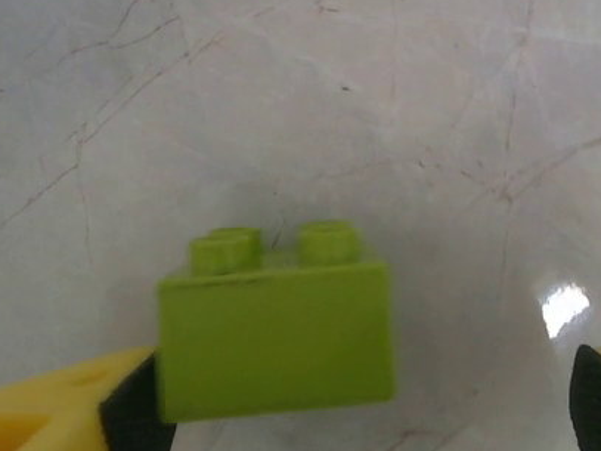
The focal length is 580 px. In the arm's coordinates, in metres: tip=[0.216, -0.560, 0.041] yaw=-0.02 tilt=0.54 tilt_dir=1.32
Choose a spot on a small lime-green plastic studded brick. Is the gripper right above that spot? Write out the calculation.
Small lime-green plastic studded brick: pixel (265, 330)
Going straight down, the gripper lands at: (374, 378)
Gap right in the picture ≈ -0.016 m
Gap up in the picture ≈ 0.012 m
Picture right, in the arm's axes = (cos(yaw), sin(yaw)) = (cos(-0.02), sin(-0.02)) = (1.000, -0.020)
Picture up, in the arm's axes = (-sin(yaw), cos(yaw)) = (0.020, 1.000)
Move = gap right × picture right + gap up × picture up = -0.016 × (1.000, -0.020) + 0.012 × (0.020, 1.000) = (-0.016, 0.012) m
Target = tip + move = (0.216, -0.560) + (-0.016, 0.012) = (0.200, -0.548) m
Distance to move = √((-0.016)² + 0.012²) = 0.02000 m
Lined up (within 0.02 m)? 0.02000 ≥ 0.02, so no
